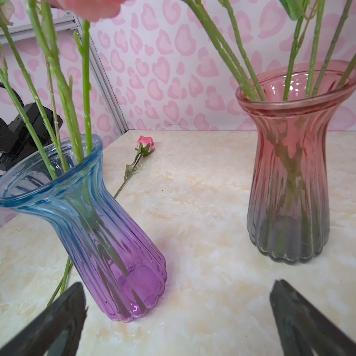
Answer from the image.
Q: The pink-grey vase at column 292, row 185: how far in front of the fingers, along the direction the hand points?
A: 128 millimeters
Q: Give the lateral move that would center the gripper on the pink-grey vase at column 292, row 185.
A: right 122 millimeters
